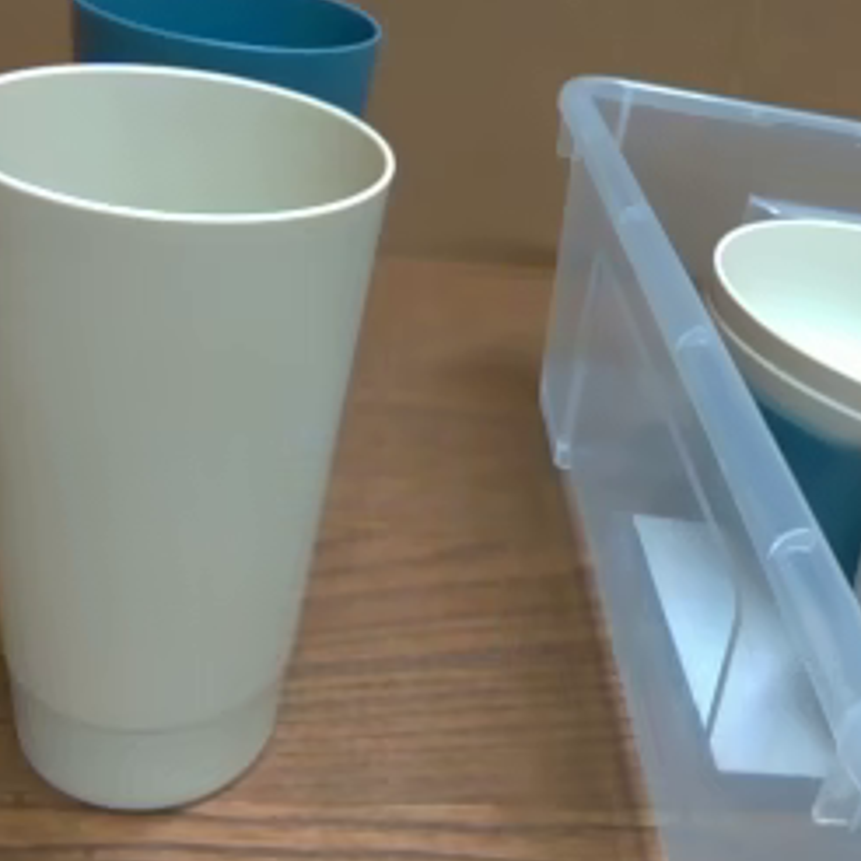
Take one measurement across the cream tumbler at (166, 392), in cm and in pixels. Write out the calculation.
True size ≈ 17.9 cm
Opposite edges: (166, 68), (166, 806)
Size in pixels = 806 − 68 = 738 px
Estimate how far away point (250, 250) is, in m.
0.20
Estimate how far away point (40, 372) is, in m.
0.21
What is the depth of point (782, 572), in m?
0.20
